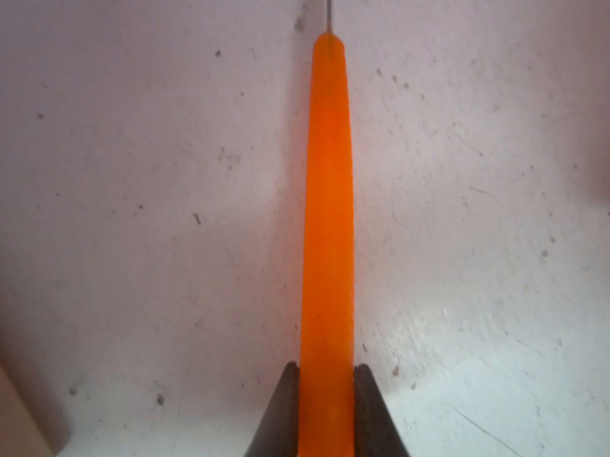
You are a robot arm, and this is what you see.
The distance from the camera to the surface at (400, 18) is 9.8 cm.
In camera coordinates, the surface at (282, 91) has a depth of 10.0 cm.
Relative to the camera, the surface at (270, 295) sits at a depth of 10.7 cm.
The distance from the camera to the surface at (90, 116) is 10.0 cm.
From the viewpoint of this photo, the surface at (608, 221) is 10.4 cm away.
